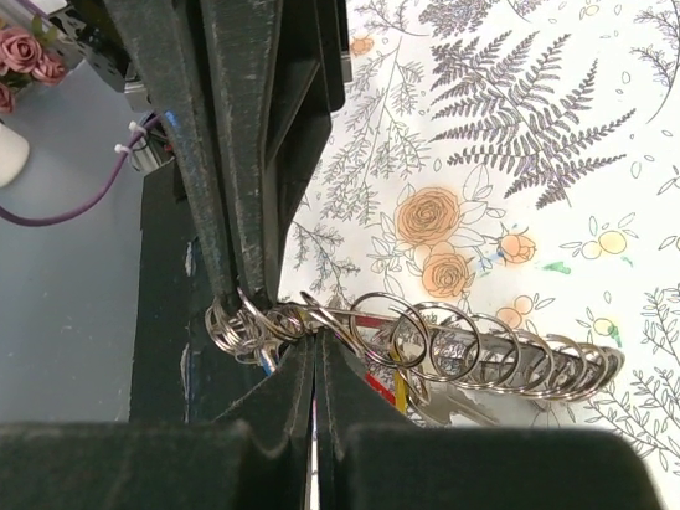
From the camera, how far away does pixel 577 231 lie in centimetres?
24.9

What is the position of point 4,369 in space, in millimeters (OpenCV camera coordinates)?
(-319, 108, 442)

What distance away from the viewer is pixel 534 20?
32.1 cm

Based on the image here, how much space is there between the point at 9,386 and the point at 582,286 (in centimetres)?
47.2

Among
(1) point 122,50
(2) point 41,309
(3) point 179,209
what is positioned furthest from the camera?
(2) point 41,309

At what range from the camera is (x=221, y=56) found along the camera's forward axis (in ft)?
0.371

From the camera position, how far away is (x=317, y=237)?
1.073ft

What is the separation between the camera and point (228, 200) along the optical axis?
0.391 feet

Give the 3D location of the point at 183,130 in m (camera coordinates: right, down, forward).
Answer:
(-0.037, -0.029, 0.116)

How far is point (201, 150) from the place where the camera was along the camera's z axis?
0.382 feet

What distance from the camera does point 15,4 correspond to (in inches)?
24.35

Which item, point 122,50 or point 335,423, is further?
point 122,50

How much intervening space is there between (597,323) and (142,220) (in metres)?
0.366

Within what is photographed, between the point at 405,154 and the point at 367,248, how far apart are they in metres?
0.069

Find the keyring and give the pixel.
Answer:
[505, 354]

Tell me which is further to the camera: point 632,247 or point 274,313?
point 632,247

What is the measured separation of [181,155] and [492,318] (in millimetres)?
182

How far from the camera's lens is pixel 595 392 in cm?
21.0
